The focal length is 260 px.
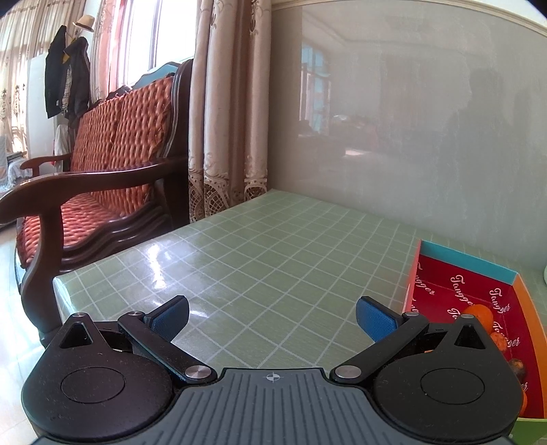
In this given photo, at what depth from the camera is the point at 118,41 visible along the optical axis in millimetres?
1175

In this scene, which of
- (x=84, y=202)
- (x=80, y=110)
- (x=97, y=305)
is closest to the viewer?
(x=97, y=305)

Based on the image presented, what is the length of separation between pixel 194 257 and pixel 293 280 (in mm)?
136

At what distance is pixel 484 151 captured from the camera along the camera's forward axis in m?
0.356

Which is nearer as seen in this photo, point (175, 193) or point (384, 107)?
point (384, 107)

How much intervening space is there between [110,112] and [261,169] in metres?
0.911

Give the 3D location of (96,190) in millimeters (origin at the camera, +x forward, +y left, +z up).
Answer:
(487, 412, 106)

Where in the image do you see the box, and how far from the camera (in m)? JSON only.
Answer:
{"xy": [468, 262], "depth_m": 0.263}

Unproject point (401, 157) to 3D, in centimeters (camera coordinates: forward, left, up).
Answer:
(47.4, -27.2, 16.7)

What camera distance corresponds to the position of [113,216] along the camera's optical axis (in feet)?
2.768

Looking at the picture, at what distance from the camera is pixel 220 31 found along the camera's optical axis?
455 millimetres

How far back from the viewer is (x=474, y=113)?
0.344m

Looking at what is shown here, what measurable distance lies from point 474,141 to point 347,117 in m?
0.287

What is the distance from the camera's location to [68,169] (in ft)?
4.953

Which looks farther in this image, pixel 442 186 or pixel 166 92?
pixel 166 92

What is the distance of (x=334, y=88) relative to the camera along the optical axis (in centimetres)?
50.6

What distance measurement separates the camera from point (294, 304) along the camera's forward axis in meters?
0.264

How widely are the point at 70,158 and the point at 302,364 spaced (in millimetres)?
2208
